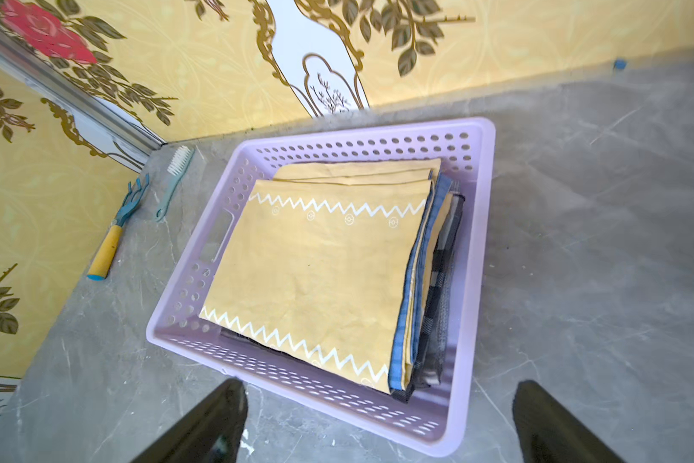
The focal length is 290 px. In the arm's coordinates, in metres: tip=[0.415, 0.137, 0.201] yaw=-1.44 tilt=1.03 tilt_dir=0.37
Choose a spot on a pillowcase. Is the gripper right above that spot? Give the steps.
Pillowcase: at (324, 275)
Spot straight below the gripper: (453, 403)
Gap right in the picture ≈ -0.107 m
Gap up in the picture ≈ 0.104 m
Picture right, in the arm's axes = (cos(yaw), sin(yaw)) = (cos(-1.44), sin(-1.44)) = (0.130, -0.991)
Picture up, in the arm's axes = (-sin(yaw), cos(yaw)) = (0.991, 0.130)
Move = gap right × picture right + gap up × picture up = -0.107 × (0.130, -0.991) + 0.104 × (0.991, 0.130) = (0.089, 0.120) m
New position = tip + move = (0.415, 0.137) + (0.089, 0.120) = (0.504, 0.257) m
Length of the move = √(0.089² + 0.120²) = 0.149 m
Lined up (within 0.02 m)? 0.149 ≥ 0.02, so no
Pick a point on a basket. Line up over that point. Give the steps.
Basket: at (475, 239)
Spot straight below the gripper: (453, 403)
Gap right in the picture ≈ 0.042 m
Gap up in the picture ≈ 0.103 m
Picture right, in the arm's axes = (cos(yaw), sin(yaw)) = (cos(-1.44), sin(-1.44)) = (0.130, -0.991)
Picture up, in the arm's axes = (-sin(yaw), cos(yaw)) = (0.991, 0.130)
Move = gap right × picture right + gap up × picture up = 0.042 × (0.130, -0.991) + 0.103 × (0.991, 0.130) = (0.108, -0.028) m
New position = tip + move = (0.415, 0.137) + (0.108, -0.028) = (0.523, 0.109) m
Length of the move = √(0.108² + (-0.028)²) = 0.112 m
Lined up before moving (within 0.02 m)? 0.112 ≥ 0.02, so no
